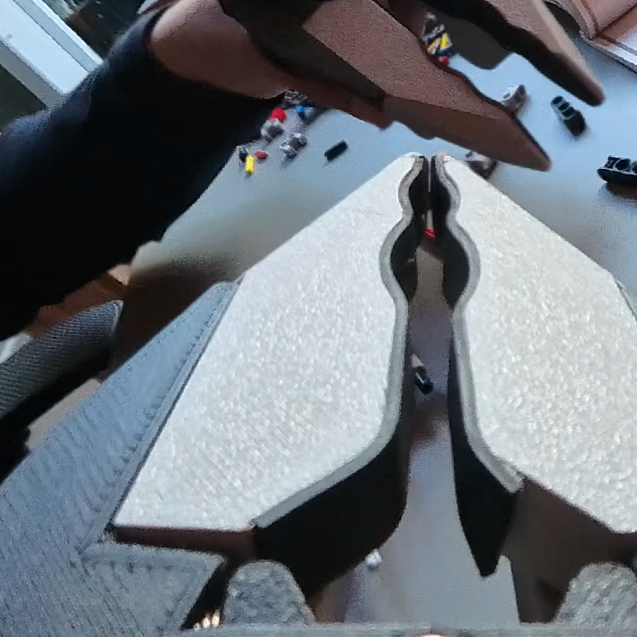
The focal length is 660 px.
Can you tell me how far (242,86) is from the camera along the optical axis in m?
0.314

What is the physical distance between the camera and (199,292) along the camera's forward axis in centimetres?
41.6

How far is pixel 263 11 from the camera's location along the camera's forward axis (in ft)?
0.765

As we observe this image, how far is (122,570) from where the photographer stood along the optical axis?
0.069m

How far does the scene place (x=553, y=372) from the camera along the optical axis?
0.080 metres

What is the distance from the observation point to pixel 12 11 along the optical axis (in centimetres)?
468.0

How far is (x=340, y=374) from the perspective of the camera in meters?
0.084

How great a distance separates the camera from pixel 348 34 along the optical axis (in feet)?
0.746

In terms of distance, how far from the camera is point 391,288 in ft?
0.322
